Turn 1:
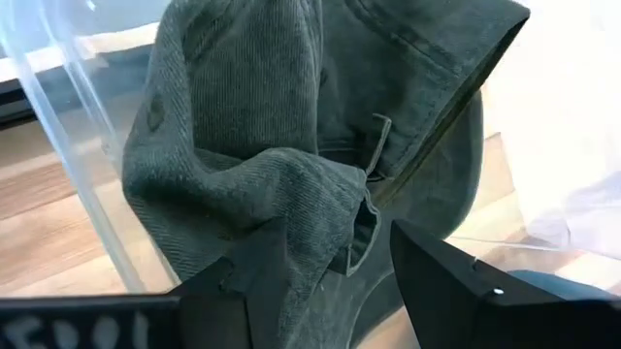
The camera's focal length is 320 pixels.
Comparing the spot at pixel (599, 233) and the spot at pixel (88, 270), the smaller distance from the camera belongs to the spot at pixel (88, 270).
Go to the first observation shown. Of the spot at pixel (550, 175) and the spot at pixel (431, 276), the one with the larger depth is the spot at pixel (550, 175).
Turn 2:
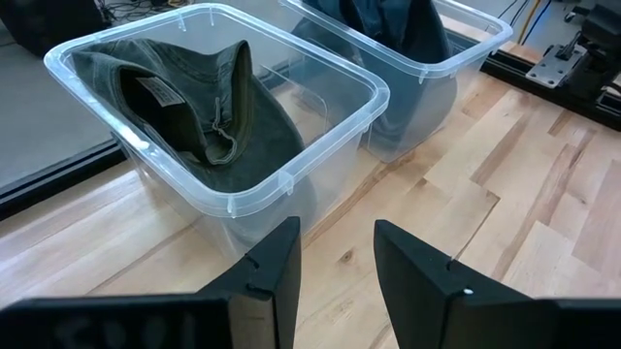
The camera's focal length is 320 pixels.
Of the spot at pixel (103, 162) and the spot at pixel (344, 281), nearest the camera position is the spot at pixel (344, 281).
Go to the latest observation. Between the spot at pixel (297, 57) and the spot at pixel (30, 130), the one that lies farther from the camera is the spot at pixel (30, 130).
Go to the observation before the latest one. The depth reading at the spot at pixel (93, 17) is 208 mm.
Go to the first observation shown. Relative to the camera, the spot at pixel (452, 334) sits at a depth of 69 mm.
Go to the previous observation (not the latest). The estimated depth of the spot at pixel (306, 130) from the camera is 132 mm.
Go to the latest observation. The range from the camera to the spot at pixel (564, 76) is 542 mm.
